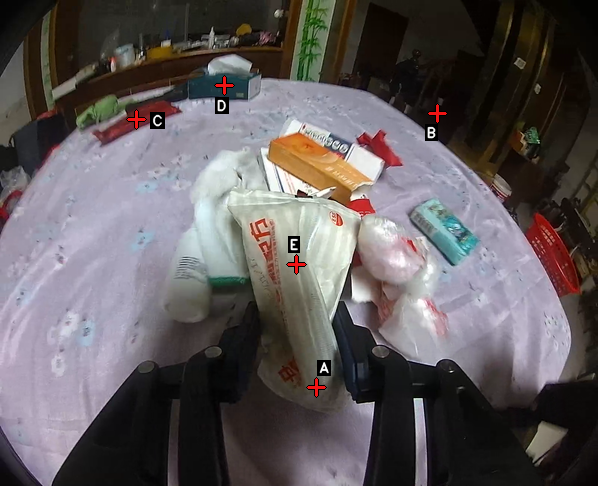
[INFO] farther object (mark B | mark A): Mark B
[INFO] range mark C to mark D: 19.0 centimeters
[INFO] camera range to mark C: 29.1 centimeters
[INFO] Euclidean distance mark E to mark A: 5.0 centimeters
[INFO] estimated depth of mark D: 36.9 centimeters
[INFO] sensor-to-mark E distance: 9.2 centimeters
